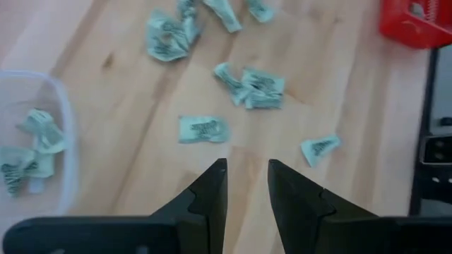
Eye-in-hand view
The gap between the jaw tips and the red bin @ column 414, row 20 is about 380 mm.
